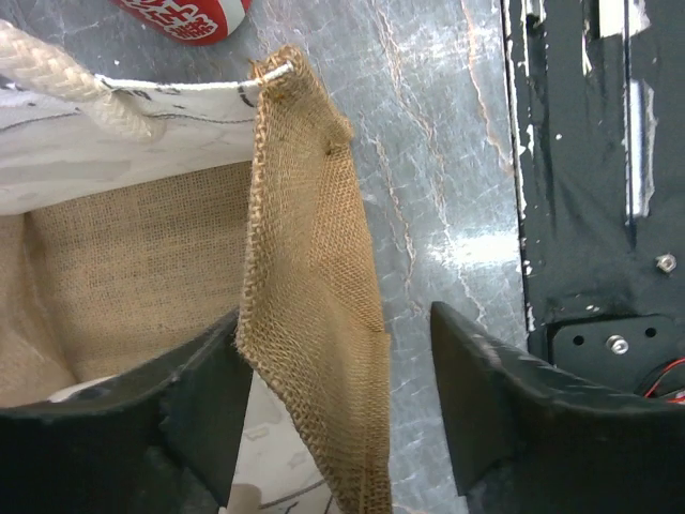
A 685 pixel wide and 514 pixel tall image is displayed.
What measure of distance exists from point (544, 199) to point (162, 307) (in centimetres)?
24.3

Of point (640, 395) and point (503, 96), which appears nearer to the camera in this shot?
point (503, 96)

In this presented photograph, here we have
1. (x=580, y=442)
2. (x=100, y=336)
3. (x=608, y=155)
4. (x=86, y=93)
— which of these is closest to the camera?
(x=580, y=442)

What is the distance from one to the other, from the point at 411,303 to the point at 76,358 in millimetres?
228

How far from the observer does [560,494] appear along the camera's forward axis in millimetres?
63

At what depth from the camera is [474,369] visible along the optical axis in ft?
0.314

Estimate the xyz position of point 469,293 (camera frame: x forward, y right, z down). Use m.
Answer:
(0.252, 0.072, 0.023)

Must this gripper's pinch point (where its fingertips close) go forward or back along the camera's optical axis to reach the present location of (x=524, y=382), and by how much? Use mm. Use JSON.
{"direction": "back", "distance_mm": 70}

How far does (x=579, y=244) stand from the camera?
0.239 meters

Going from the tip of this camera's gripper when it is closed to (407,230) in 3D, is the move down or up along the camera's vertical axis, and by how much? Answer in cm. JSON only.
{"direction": "up", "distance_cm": 3.4}

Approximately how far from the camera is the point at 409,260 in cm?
25.1

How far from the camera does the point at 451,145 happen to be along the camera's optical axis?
236 millimetres

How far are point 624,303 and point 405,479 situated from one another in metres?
0.179

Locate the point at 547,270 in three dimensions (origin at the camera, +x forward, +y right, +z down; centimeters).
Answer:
(24.5, 11.7, 0.8)

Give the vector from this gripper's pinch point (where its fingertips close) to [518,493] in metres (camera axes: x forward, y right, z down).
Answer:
(-0.075, 0.033, 0.023)

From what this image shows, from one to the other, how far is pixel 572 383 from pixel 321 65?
210 mm

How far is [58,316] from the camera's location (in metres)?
0.275

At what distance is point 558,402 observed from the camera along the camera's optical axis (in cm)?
6.5

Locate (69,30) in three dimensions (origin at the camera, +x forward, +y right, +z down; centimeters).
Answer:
(23.9, -16.2, -13.1)

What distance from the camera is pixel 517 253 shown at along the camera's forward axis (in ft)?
0.803

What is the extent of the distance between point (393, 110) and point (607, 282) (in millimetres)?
159

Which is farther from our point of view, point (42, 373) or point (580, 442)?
point (42, 373)

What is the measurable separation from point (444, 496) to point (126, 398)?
0.273 meters

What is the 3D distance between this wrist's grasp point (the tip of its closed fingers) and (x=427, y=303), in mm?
118

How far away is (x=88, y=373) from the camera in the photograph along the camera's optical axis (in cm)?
28.2

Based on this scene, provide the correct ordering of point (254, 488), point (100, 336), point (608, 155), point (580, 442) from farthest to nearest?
point (100, 336), point (608, 155), point (254, 488), point (580, 442)

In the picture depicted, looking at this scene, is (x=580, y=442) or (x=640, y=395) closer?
(x=580, y=442)
